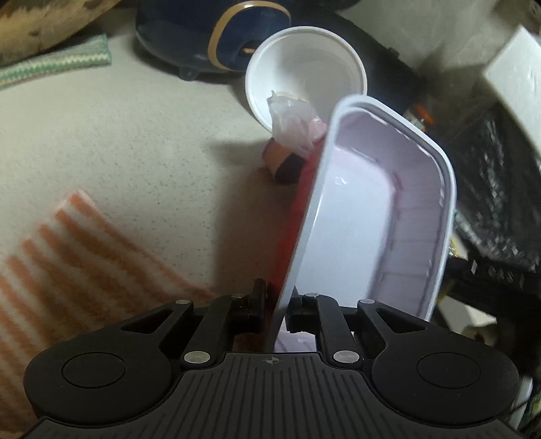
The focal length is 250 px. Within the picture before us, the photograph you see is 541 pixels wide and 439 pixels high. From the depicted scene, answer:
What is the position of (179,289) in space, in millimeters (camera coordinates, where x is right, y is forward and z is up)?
(-57, 145, -41)

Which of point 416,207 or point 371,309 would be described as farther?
point 416,207

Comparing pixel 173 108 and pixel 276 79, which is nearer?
pixel 173 108

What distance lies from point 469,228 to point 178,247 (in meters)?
0.549

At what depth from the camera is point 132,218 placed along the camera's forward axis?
0.522 ft

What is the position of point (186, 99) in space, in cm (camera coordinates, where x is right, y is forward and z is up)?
(-10.1, 26.0, 14.8)

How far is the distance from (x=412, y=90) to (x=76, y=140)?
0.460m

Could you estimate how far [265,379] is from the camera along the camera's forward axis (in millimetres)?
52

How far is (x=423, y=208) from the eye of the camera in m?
0.151

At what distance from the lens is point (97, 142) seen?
17.3 centimetres

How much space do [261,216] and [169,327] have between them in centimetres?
15.3

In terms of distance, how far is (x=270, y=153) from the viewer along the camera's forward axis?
0.226 metres

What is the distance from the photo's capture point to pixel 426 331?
0.065m

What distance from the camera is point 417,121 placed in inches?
18.50

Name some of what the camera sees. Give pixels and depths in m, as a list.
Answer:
- red tray (368, 216): 0.171 m

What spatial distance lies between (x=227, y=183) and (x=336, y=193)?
9.9cm

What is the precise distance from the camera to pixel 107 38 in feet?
0.863

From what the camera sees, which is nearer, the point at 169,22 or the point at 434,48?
the point at 169,22
